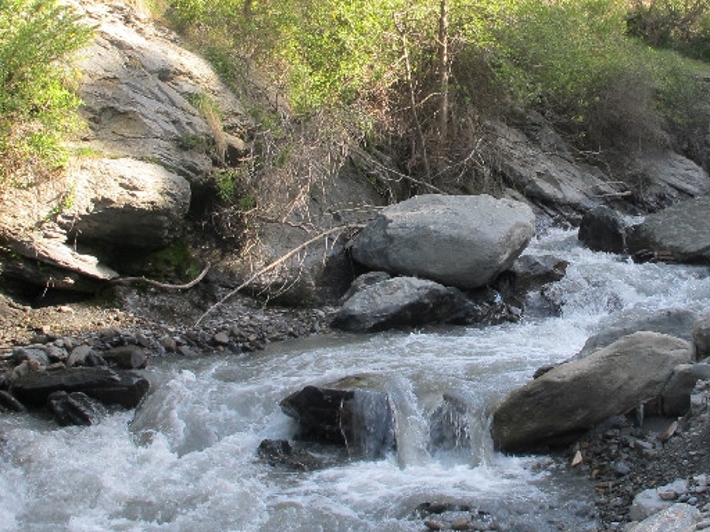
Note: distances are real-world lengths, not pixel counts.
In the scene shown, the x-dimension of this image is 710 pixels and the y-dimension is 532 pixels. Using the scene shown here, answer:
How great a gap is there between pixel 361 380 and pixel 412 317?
2.44 meters

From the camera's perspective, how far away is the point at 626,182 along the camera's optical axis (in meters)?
16.4

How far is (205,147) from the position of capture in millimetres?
10515

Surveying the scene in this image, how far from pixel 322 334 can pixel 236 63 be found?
4.24 metres

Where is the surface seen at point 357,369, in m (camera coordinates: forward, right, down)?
(8.34, 0.03, 0.90)

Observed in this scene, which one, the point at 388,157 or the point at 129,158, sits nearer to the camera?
the point at 129,158

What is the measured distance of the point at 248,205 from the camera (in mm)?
10836

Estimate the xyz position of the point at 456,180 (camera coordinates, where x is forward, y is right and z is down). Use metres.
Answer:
(13.26, 1.45, -1.21)

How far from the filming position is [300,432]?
280 inches

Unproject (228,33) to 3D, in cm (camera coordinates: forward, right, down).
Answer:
(1235, -164, -303)

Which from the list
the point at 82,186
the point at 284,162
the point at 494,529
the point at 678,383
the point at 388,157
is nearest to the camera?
the point at 494,529

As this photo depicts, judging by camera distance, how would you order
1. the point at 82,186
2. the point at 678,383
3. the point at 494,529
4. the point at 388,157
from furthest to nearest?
the point at 388,157
the point at 82,186
the point at 678,383
the point at 494,529

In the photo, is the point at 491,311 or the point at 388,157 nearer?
the point at 491,311

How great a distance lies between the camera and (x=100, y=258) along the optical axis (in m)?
9.62

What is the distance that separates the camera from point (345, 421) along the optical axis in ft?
22.9

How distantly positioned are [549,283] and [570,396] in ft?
14.9

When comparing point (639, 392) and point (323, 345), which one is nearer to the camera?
point (639, 392)

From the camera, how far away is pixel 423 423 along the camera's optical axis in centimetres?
709

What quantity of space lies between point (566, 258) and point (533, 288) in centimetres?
136

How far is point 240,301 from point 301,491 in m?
4.03

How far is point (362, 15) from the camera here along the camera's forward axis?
39.2 ft

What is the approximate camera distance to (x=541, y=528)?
5.61m

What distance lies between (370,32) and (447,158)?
91.1 inches
